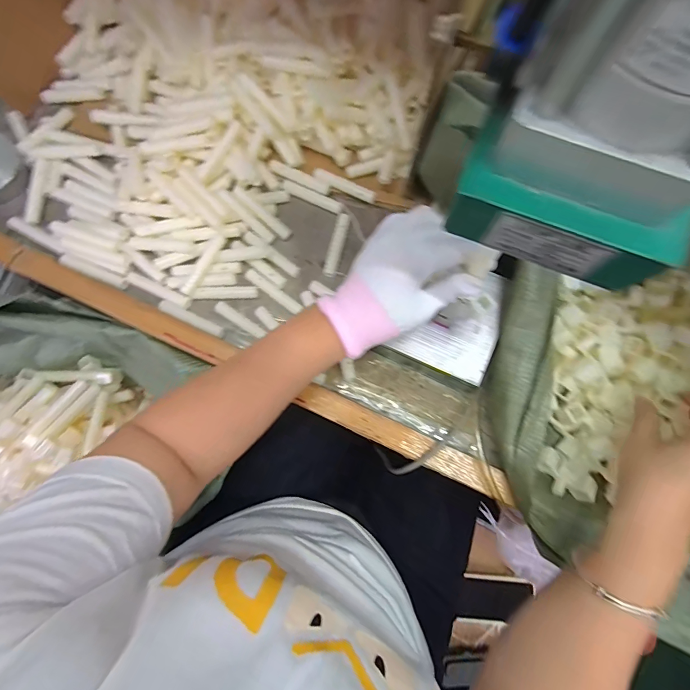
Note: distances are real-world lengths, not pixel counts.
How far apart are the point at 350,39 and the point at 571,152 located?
40.7cm

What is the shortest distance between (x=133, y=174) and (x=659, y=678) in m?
1.535

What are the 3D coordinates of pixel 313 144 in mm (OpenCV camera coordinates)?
(-37, -234, 456)

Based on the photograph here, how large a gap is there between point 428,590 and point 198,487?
0.299 metres

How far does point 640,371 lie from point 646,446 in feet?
0.283

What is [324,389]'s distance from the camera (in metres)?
0.415

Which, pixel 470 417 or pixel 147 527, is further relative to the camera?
pixel 470 417

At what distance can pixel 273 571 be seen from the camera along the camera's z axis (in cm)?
26.6

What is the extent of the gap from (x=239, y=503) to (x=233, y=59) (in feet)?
1.760

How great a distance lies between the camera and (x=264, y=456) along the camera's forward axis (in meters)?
0.508

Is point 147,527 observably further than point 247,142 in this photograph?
No

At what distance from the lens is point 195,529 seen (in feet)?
1.445

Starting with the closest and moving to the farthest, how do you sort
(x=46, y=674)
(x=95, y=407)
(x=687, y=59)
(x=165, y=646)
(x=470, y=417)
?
(x=687, y=59) → (x=46, y=674) → (x=165, y=646) → (x=470, y=417) → (x=95, y=407)

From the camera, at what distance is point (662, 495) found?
30.5 centimetres

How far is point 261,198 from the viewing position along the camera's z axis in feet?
1.539

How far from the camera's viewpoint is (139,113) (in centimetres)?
48.1

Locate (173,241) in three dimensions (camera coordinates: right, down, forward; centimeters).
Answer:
(-20.2, -12.2, 45.7)

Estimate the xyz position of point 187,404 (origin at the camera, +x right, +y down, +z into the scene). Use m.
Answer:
(-0.129, 0.049, 0.320)

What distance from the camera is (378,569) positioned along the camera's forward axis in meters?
0.397

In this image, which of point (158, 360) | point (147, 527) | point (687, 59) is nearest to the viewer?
point (687, 59)

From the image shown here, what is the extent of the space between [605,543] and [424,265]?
0.873 feet

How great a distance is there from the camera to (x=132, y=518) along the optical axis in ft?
0.832

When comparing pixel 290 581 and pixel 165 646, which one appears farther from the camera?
pixel 290 581
